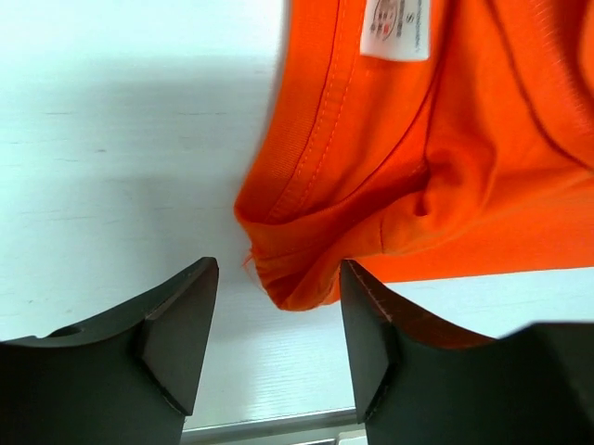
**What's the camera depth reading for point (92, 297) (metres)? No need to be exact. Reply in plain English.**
The range from the camera to point (92, 297) is 0.18 m.

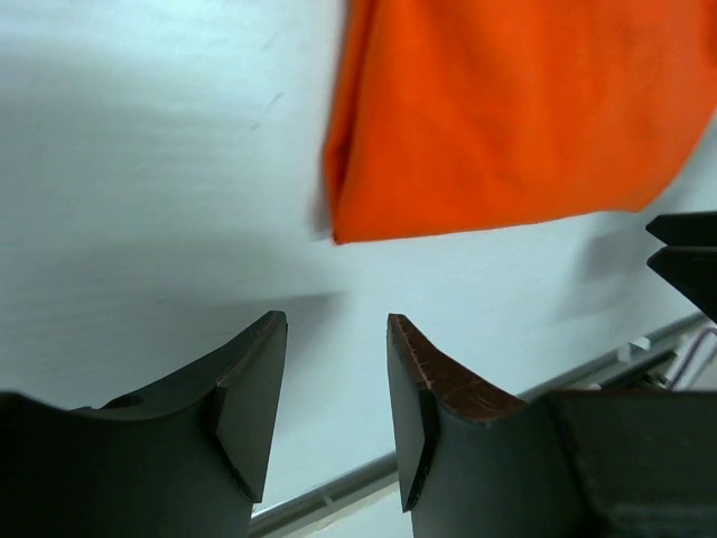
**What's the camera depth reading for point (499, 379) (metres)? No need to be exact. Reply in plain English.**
The range from the camera to point (499, 379) is 0.29 m.

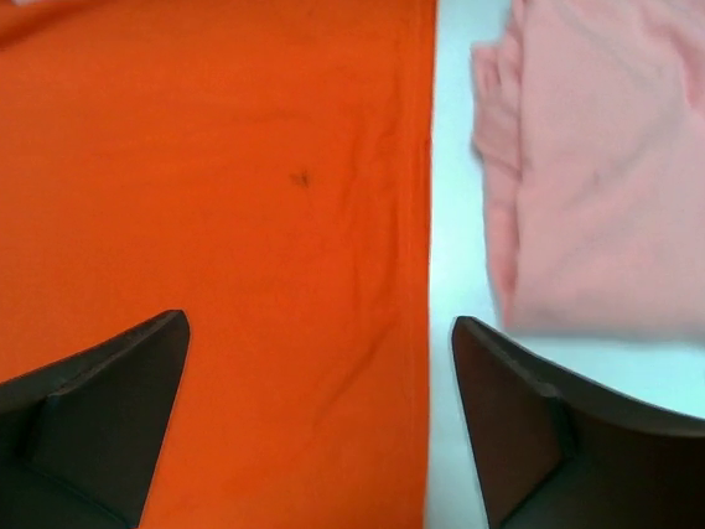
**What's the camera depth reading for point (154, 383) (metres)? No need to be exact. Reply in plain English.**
The range from the camera to point (154, 383) is 0.12 m.

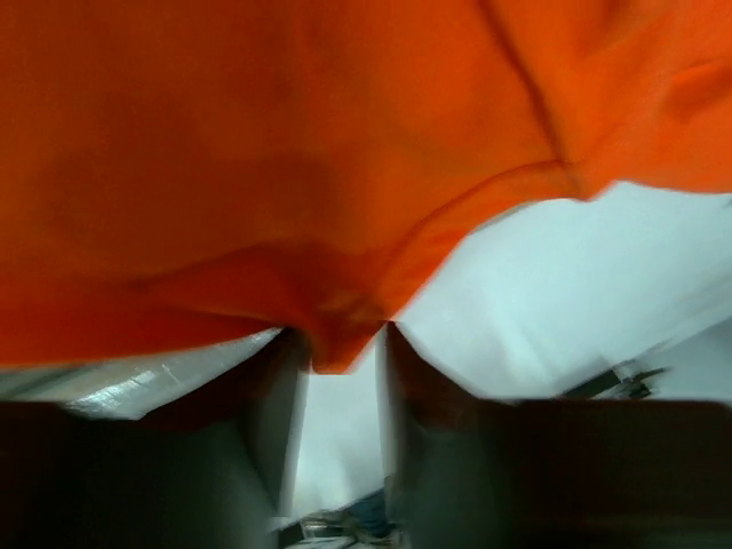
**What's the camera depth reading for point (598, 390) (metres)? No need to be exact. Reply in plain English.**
The range from the camera to point (598, 390) is 0.61 m.

